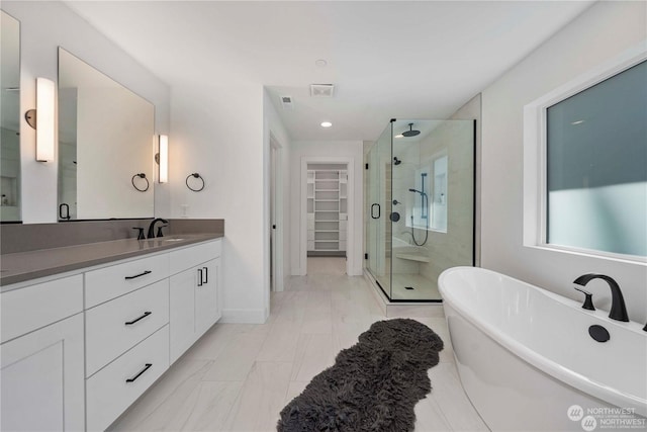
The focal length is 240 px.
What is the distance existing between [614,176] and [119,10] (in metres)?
3.19

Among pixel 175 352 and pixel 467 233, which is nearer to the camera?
pixel 175 352

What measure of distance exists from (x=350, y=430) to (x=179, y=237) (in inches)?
73.7

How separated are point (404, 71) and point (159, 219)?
2.50 meters

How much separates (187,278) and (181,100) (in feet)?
5.79

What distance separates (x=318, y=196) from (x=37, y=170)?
5.42 metres

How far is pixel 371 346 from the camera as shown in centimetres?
195

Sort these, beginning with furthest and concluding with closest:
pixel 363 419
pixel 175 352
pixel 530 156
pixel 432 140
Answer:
pixel 432 140, pixel 530 156, pixel 175 352, pixel 363 419

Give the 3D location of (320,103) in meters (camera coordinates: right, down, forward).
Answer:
(-0.03, -1.29, 2.77)

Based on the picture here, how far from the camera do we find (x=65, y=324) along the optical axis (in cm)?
93

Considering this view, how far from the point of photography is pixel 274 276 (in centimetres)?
344

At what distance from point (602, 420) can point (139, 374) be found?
6.38 ft

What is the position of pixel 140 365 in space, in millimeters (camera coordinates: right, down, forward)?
(-995, 812, 1308)

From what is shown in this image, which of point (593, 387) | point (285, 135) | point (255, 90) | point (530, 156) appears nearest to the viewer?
point (593, 387)

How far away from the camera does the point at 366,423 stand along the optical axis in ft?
4.09

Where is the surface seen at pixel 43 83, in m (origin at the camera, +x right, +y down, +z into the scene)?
(-1.55, -0.73, 1.34)

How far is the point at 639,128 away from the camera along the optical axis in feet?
4.38

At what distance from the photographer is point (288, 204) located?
4094 mm

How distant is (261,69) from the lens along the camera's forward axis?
2100mm

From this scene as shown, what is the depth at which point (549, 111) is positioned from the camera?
1.94 m

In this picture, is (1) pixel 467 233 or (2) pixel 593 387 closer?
(2) pixel 593 387

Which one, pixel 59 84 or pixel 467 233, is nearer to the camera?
pixel 59 84

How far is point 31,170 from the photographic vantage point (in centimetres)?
130
